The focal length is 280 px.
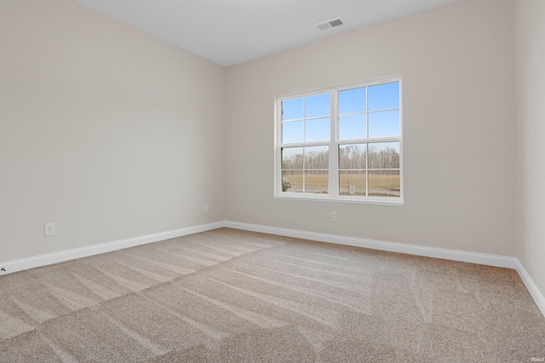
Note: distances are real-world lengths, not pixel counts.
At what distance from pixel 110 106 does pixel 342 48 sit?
9.97ft

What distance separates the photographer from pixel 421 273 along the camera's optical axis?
8.70ft

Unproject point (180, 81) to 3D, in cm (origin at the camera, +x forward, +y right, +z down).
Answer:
(420, -138, -150)

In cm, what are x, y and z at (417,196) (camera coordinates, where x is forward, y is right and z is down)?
(325, 168, 17)

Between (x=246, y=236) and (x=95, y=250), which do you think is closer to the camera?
(x=95, y=250)

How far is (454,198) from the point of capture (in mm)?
3045

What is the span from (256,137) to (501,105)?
10.2 ft

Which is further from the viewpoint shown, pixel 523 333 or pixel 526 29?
pixel 526 29

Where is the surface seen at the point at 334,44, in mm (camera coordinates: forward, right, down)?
(3803, 836, -1850)

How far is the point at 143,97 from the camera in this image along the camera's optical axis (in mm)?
3734

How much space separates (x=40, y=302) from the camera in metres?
2.02

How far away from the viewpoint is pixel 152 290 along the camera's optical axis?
2240mm

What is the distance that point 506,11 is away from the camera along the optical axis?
2789 mm

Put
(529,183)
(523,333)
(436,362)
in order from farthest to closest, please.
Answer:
(529,183) > (523,333) > (436,362)

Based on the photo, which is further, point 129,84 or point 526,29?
point 129,84

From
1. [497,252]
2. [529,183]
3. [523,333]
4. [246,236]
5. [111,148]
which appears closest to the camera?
[523,333]

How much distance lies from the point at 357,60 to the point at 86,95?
328cm

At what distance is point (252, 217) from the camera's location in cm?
463

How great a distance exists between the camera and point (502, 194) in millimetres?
2818

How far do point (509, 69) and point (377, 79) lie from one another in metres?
1.28

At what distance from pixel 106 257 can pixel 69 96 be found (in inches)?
70.8

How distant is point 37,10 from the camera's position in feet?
9.14

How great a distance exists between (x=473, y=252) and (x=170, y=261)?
321 centimetres
